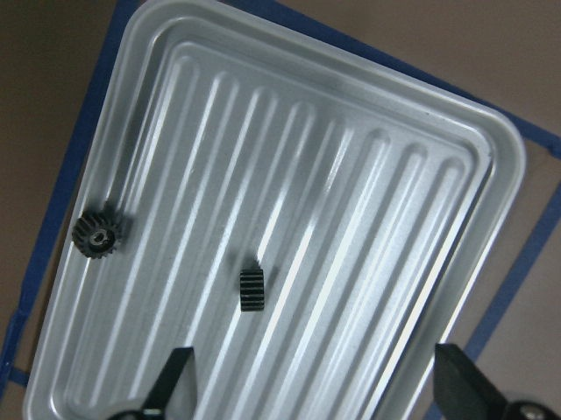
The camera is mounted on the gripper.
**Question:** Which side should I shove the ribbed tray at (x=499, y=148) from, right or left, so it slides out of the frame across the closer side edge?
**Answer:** left

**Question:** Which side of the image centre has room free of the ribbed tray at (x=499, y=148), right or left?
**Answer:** left

